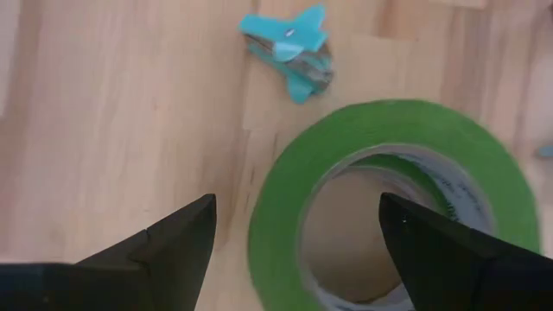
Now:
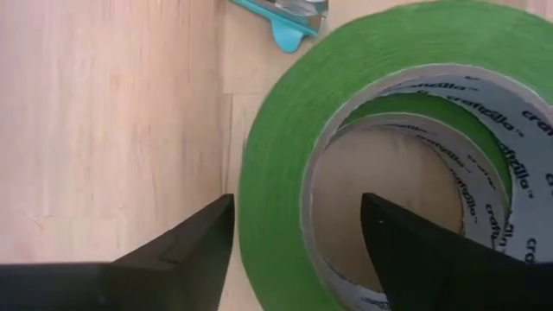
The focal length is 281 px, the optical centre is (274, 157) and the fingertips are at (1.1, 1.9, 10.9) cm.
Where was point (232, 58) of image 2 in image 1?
[252, 100]
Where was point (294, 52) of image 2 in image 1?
[302, 104]
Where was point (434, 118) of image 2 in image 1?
[406, 176]
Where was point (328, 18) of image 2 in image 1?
[333, 86]
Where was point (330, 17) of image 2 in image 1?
[334, 82]
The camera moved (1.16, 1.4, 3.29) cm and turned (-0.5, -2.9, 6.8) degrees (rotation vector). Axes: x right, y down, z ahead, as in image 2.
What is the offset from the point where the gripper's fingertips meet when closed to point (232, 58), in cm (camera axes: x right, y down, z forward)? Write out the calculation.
Match in image 1: (252, 100)
Lens distortion: small
Without the rotation = (252, 100) rotated by (0.5, 2.9, -6.8) degrees = (259, 100)
Shift in y = 100 − 58 = 42 px
Pixels from centre = 100 − 157 = -57 px
Depth = (focal length × move down − pixels from centre × move ahead) ÷ shift = (281 × 1.4 − (-57) × 3.29) ÷ 42 = (393.4 − (-187.53)) ÷ 42 = 580.93 ÷ 42 = 13.8 cm
Right of the camera = (x − centre x) × depth ÷ focal length = (232 − 274) × 13.8 ÷ 281 = -2.1 cm
Down from the camera = (y − centre y) × depth ÷ focal length = (58 − 157) × 13.8 ÷ 281 = -4.9 cm
Offset = (right, down, depth) − fingertips = (-2.1, -4.9, 13.8) − (1.1, 1.9, 10.9) = (-3.2, -6.8, 2.9) cm
Between the fingers? no
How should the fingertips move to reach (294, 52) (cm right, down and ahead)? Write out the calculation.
Match in image 1: (302, 104)
Lens distortion: small
Without the rotation = (302, 104) rotated by (0.5, 2.9, -6.8) degrees = (310, 97)
Shift in y = 97 − 52 = 45 px
Pixels from centre = 97 − 157 = -60 px
Depth = (focal length × move down − pixels from centre × move ahead) ÷ shift = (281 × 1.4 − (-60) × 3.29) ÷ 45 = (393.4 − (-197.4)) ÷ 45 = 590.8 ÷ 45 = 13.1 cm
Right of the camera = (x − centre x) × depth ÷ focal length = (294 − 274) × 13.1 ÷ 281 = 0.9 cm
Down from the camera = (y − centre y) × depth ÷ focal length = (52 − 157) × 13.1 ÷ 281 = -4.9 cm
Offset = (right, down, depth) − fingertips = (0.9, -4.9, 13.1) − (1.1, 1.9, 10.9) = (-0.2, -6.8, 2.2) cm
Between the fingers? no
